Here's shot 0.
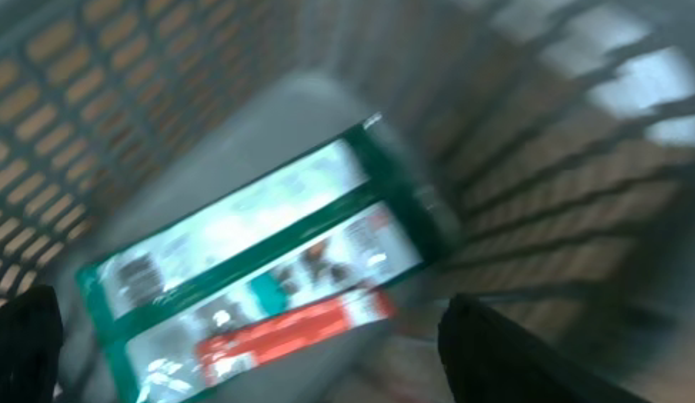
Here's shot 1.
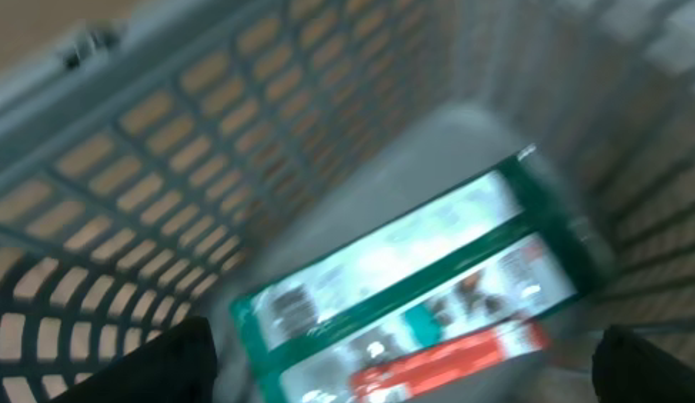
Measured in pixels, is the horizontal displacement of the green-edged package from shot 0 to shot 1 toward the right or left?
Right.
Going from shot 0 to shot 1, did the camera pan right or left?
Left.
